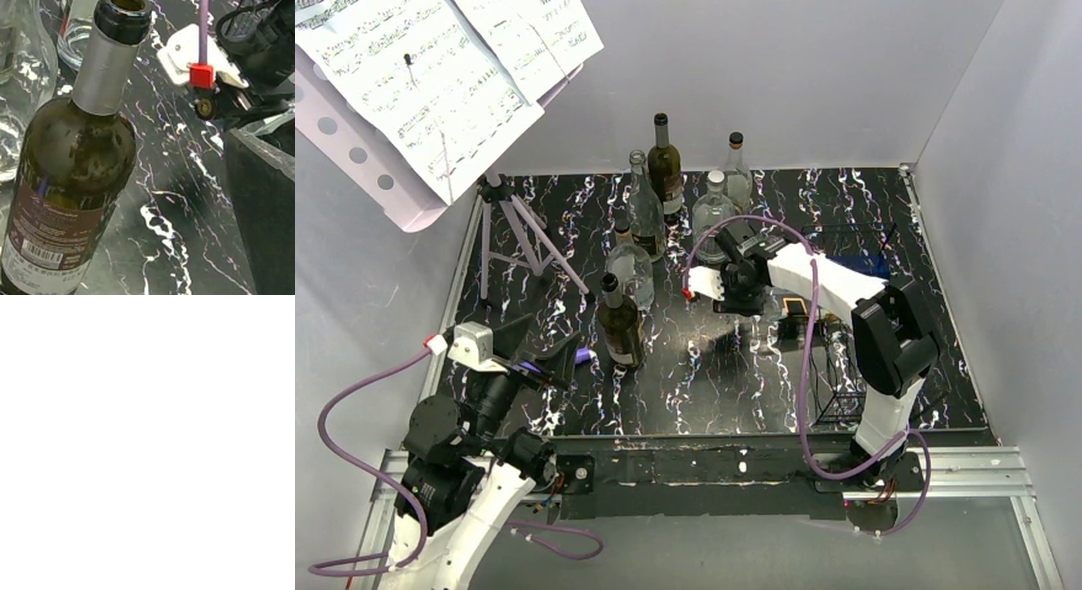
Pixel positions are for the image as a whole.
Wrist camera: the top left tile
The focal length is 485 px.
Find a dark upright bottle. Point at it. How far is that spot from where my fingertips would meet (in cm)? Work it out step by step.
Where the fingertips would meet: pixel (82, 140), depth ≈ 14.9 cm
Dark upright bottle: pixel (71, 190), depth ≈ 29.5 cm
Ahead = object depth − fingertip depth = 29.5 − 14.9 = 14.6 cm
Right of the fingertips ≈ -0.9 cm
Down from the fingertips ≈ 4.8 cm
Total distance = √(ahead² + right² + down²) = √(14.6² + (-0.9)² + 4.8²) = 15.4 cm
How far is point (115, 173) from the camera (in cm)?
29.9
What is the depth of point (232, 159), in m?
0.143
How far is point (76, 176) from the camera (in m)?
0.291
